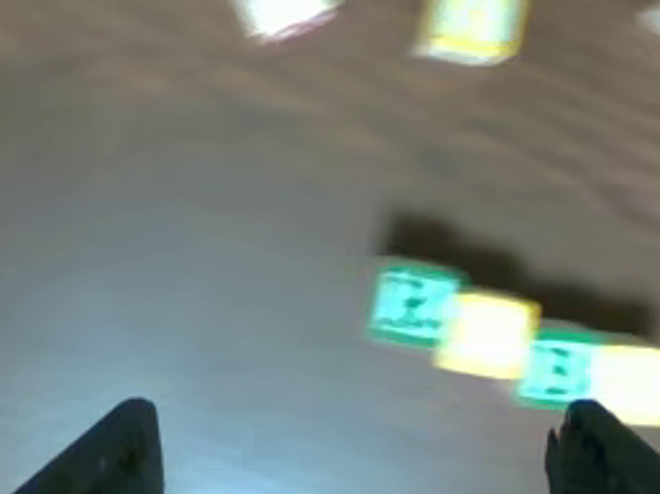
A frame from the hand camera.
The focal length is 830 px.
For a narrow frame that holds only half the photo, left or right, which half should go in so the yellow cube at x=484, y=346 is included? Right.
If this photo were rotated 180 degrees, which side would the yellow cube at x=484, y=346 be on, left or right? Left.
